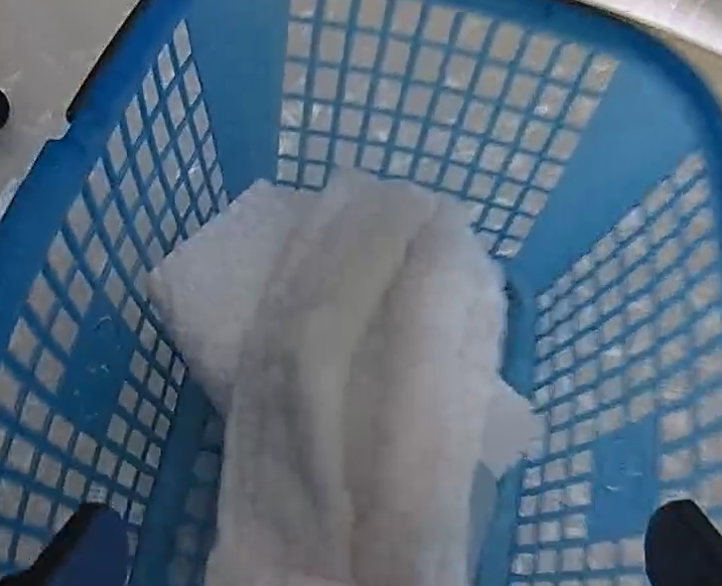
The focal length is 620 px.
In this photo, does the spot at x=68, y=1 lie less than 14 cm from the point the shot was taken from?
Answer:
No.
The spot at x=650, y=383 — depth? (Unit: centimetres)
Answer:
15.4 cm.
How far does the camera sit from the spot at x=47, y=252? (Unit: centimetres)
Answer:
13.0 cm.
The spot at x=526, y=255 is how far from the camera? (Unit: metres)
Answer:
0.248 m.
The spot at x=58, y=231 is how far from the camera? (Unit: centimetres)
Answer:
13.2 cm.
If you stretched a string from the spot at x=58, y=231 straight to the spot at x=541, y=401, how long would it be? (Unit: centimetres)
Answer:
16.7 cm.
